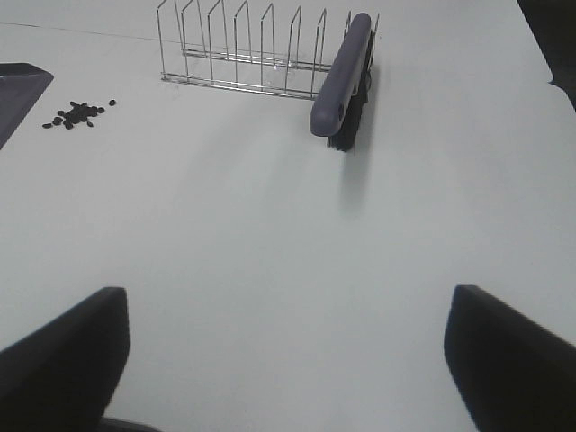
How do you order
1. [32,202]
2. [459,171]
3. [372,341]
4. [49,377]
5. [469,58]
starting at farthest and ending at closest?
[469,58] → [459,171] → [32,202] → [372,341] → [49,377]

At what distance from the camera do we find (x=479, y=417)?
106 millimetres

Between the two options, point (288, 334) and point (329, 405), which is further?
point (288, 334)

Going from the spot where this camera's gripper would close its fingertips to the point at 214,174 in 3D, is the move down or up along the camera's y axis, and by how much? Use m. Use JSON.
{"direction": "up", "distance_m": 0.062}

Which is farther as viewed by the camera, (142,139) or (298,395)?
(142,139)

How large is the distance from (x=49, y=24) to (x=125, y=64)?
0.658 feet

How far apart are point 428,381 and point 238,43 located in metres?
0.59

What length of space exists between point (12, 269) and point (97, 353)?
0.39 metres

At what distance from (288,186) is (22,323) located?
28.7 centimetres

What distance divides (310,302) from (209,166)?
21.7cm

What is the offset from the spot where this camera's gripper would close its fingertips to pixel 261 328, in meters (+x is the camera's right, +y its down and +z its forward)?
(-0.023, 0.080, 0.270)

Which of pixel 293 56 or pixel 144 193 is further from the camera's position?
pixel 293 56

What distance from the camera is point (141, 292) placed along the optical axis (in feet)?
1.35

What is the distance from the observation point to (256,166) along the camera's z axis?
1.768 ft

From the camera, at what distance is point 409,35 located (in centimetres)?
79.3

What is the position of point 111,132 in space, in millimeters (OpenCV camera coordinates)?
(-224, -86, 574)

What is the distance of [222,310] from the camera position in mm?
402

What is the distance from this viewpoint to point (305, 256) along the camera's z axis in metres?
0.45

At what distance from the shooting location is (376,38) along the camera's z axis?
78.3 cm

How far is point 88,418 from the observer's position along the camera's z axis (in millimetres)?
98

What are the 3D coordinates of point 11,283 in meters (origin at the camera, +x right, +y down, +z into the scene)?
(-0.252, 0.075, 0.415)

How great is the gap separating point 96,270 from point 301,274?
19.3 cm

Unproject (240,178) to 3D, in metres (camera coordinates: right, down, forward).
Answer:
(-0.055, -0.025, 0.523)

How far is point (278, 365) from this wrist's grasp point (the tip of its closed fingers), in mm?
269

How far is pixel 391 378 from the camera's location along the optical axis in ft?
1.20

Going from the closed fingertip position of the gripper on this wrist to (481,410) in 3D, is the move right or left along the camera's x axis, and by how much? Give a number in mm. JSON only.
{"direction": "right", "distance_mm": 44}

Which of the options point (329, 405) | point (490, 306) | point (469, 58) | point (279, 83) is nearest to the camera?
point (490, 306)
